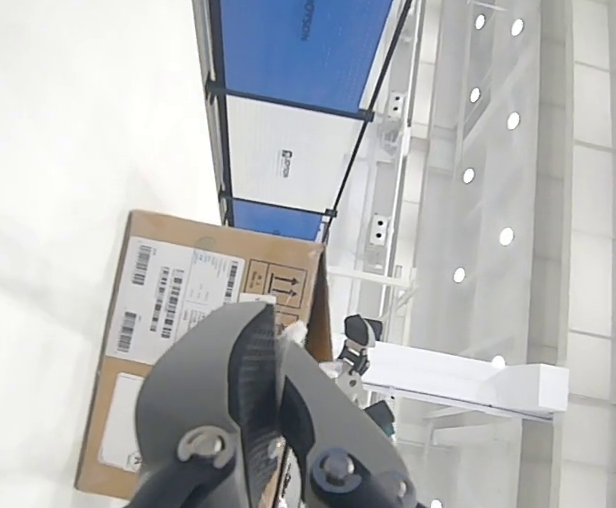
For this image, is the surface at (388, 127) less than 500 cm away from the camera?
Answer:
no
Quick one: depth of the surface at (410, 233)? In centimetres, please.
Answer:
It's roughly 893.9 cm from the lens.
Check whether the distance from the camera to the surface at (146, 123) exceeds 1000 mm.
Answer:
no
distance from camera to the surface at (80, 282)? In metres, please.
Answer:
It's about 0.322 m away.
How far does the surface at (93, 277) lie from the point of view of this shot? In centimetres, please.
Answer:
Roughly 34.2 cm.
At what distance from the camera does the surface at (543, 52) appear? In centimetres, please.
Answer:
Its depth is about 833.5 cm.
